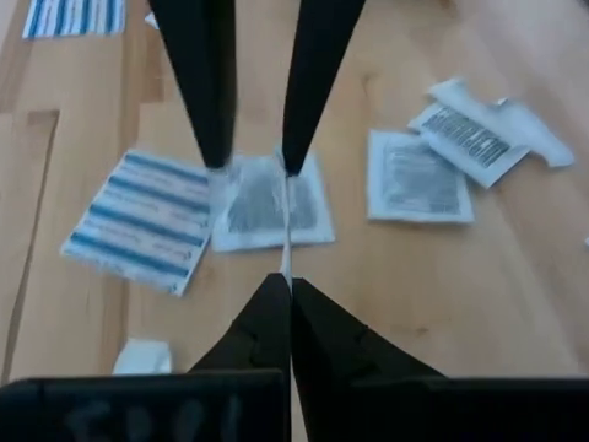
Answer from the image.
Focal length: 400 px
Operator: In the wrist camera's frame, what's the left/right, up/down and forward/back translation from the white wipe packet at (x=417, y=188) to the blue-and-white striped packet at (x=69, y=25)?
Robot: left: 0.200 metres, up: 0.112 metres and forward: 0.063 metres
Operator: Is the white wipe packet at (x=417, y=188) under 0.089 metres wide?
Robot: yes
